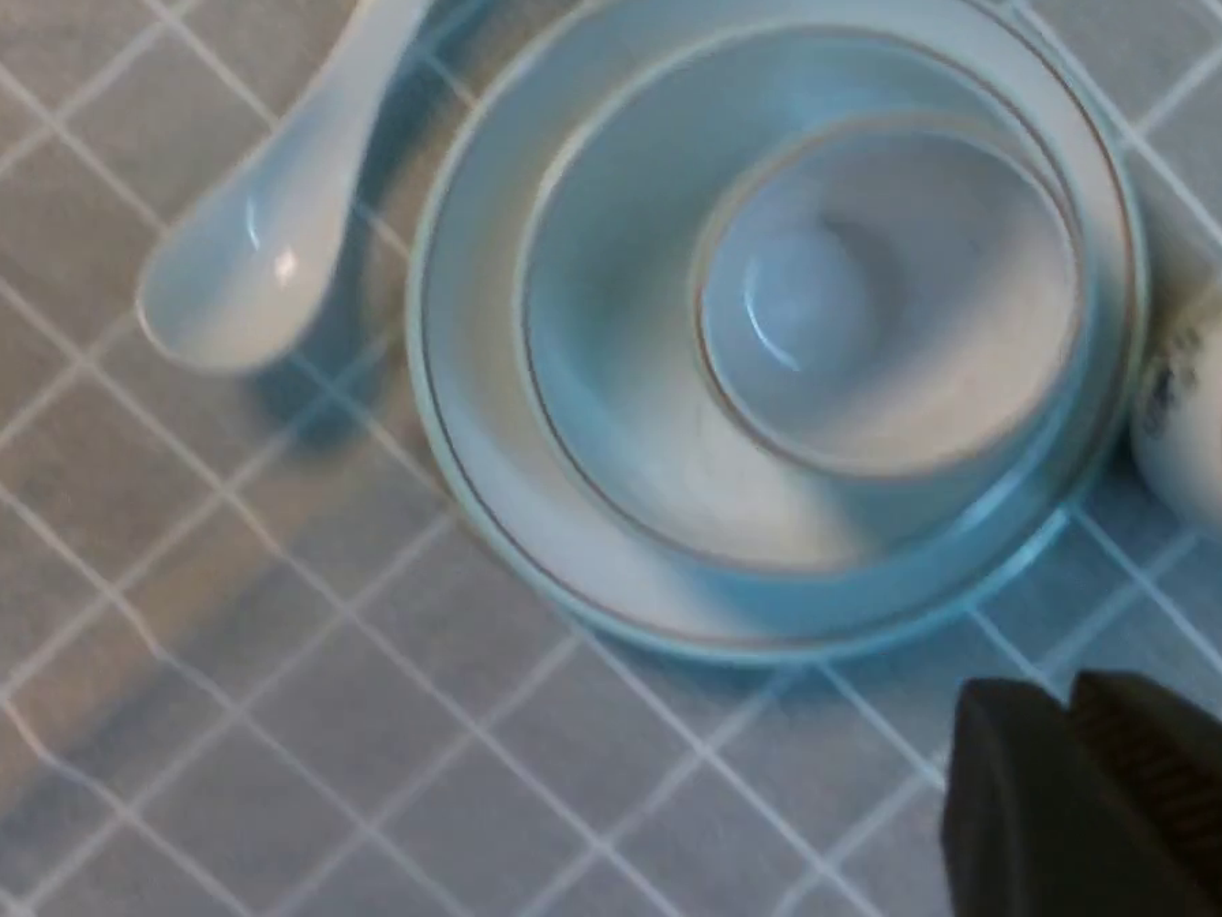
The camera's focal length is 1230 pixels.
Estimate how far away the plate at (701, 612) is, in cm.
30.8
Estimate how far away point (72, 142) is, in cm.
30.4
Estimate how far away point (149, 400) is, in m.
0.311
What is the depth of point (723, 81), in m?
0.308
